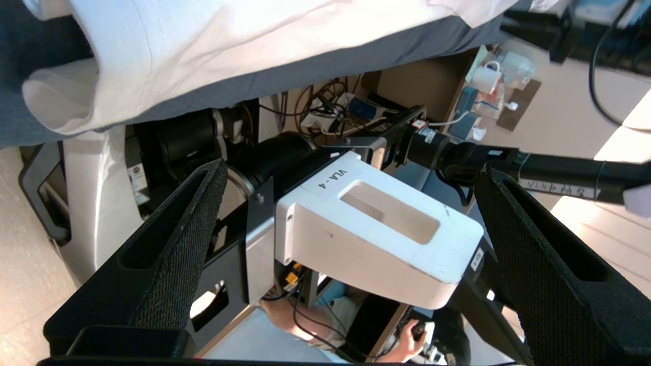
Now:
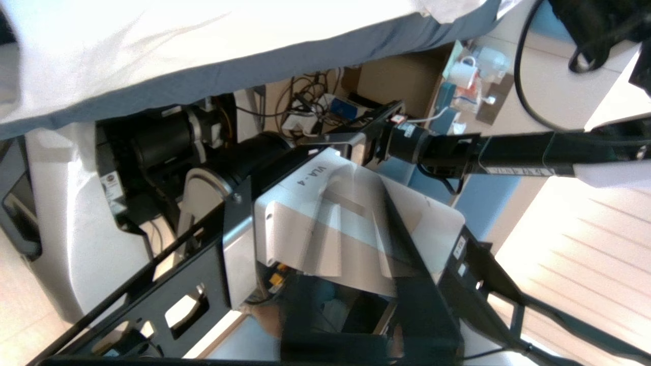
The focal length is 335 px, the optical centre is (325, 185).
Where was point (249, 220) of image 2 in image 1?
[271, 220]
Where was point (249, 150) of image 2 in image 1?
[272, 151]
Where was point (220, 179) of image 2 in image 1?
[243, 177]
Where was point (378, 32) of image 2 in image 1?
[406, 40]
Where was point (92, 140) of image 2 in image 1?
[122, 133]
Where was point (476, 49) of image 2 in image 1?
[501, 54]
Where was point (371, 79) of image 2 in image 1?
[391, 79]
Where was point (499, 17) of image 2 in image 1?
hidden
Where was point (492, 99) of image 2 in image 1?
[514, 105]
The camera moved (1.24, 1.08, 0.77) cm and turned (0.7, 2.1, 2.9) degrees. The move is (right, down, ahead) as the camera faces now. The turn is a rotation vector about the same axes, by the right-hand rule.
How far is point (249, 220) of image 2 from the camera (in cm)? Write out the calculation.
Match in image 1: (271, 220)
Lens distortion: small
Corrected for the turn = (271, 220) rotated by (-0.7, -2.1, -2.9) degrees = (260, 227)
Parallax in x = 260 − 249 = 11 px
Pixels from centre = 260 − 325 = -65 px
Depth = (focal length × move right − pixels from centre × move ahead) ÷ parallax = (335 × 1.24 − (-65) × 0.77) ÷ 11 = (415.4 − (-50.05)) ÷ 11 = 465.45 ÷ 11 = 42.3 cm
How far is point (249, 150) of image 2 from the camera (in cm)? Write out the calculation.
Match in image 1: (272, 151)
Lens distortion: small
Corrected for the turn = (272, 151) rotated by (-0.7, -2.1, -2.9) degrees = (258, 158)
Parallax in x = 258 − 249 = 9 px, too small to triangulate
Estimated depth ≈ 56.2 cm
